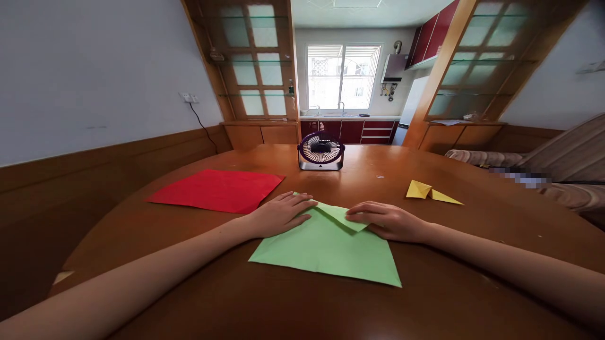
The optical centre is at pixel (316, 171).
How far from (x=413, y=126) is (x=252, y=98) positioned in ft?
6.60

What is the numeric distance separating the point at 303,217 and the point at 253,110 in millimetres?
2093

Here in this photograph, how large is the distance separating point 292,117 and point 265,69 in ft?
2.12

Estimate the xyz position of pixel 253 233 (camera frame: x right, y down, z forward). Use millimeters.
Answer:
(-102, 134, 244)

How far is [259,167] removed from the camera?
0.58 metres

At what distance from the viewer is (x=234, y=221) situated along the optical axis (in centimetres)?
24.9

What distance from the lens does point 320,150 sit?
20.62 inches

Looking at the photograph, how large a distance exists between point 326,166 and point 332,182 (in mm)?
128

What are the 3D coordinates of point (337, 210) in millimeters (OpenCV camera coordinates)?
(44, 110, 312)

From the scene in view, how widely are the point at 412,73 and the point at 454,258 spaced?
13.634 feet

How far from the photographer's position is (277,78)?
1602 millimetres

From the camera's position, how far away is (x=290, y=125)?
1.65 meters

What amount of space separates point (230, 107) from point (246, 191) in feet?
6.66

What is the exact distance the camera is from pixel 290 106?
1856 millimetres

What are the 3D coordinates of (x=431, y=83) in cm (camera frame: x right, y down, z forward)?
(120.1, -120.9, 157.0)

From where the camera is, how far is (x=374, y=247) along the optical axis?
0.24m

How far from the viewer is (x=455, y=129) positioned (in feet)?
5.60

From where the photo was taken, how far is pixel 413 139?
189.4 cm
